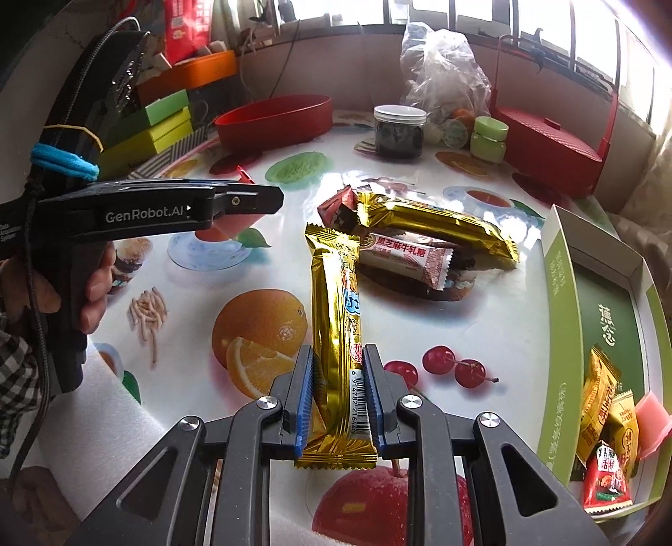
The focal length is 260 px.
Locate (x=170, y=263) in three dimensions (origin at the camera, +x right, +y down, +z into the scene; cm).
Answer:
(-15.5, -2.0, 20.8)

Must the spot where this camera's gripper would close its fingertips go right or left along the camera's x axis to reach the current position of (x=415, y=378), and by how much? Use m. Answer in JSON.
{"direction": "right", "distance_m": 0.043}

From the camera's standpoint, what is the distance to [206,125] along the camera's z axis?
1.653 feet

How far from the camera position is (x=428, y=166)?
0.282 m

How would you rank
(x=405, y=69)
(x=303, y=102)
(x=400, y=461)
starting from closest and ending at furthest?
(x=400, y=461), (x=405, y=69), (x=303, y=102)

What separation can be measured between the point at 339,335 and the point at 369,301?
2.39 inches

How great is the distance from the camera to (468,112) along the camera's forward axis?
293mm

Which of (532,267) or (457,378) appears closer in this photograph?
(457,378)

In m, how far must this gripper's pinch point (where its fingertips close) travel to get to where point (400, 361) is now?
0.037

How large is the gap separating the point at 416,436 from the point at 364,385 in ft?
0.131

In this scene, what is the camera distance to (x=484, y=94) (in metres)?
0.262

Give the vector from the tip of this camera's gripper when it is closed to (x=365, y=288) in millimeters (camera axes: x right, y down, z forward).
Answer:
(19, -35, 42)

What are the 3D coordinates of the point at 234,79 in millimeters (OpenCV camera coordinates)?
(-269, -550, 484)

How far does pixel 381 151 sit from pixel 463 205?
0.486 ft

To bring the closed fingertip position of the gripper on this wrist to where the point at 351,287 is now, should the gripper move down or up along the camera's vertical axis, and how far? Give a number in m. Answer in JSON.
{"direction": "up", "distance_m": 0.036}

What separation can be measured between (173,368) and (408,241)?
0.600 feet

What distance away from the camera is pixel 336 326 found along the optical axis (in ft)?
0.361

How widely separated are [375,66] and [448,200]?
43.3 cm

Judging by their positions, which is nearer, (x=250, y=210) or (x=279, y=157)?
(x=250, y=210)

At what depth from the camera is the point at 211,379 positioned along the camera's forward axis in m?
0.138

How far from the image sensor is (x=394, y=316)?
15.6 cm

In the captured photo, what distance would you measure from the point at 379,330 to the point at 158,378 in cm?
15.3

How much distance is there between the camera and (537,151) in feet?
0.800

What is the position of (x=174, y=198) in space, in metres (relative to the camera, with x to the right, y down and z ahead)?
(-0.062, -0.033, 0.081)

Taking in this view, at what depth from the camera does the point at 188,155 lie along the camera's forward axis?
411 millimetres

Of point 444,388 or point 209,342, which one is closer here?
point 444,388

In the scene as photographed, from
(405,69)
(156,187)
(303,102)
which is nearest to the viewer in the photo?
(156,187)
